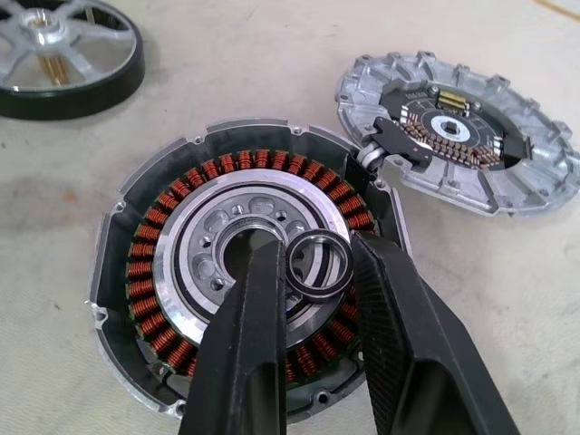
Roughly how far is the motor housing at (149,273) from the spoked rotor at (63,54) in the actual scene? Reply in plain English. Just about 4.2 inches.
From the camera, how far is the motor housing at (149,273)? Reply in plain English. Approximately 4.0 inches.
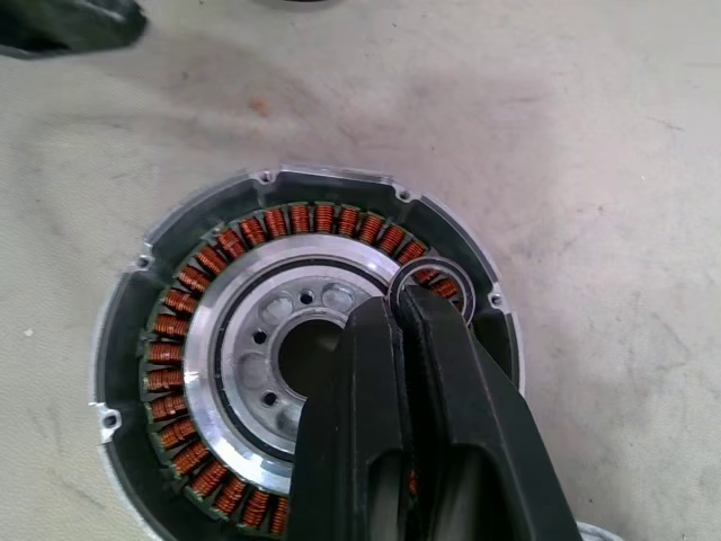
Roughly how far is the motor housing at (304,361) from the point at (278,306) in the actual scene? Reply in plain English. Just about 0.6 inches.
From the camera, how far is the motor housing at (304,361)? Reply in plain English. Approximately 4.4 inches.
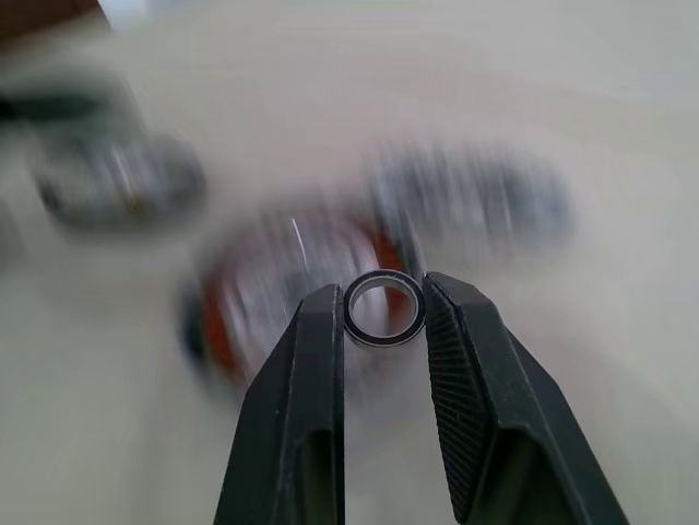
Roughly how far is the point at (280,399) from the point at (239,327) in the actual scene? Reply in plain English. Just about 3.0 inches.
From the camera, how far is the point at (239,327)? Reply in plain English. Approximately 5.3 inches.
